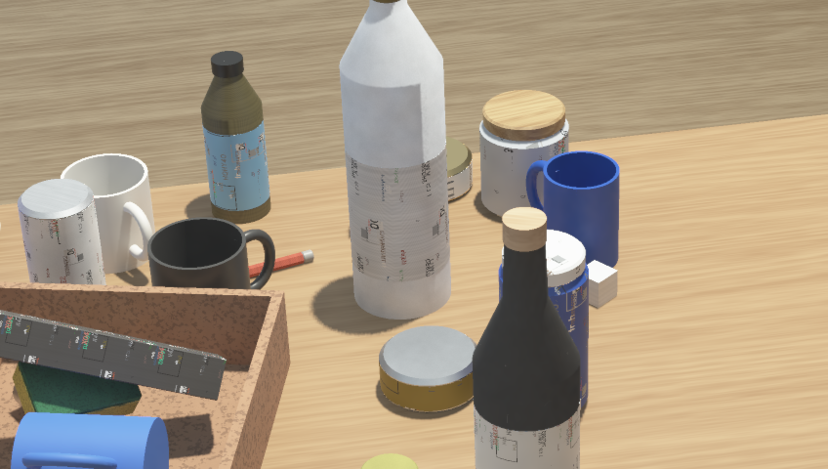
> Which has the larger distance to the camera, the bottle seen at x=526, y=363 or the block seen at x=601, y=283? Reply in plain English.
Between the bottle seen at x=526, y=363 and the block seen at x=601, y=283, the more distant from the lens is the block.
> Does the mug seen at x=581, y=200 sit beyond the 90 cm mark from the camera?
yes
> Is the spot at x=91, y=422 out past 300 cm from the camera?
no
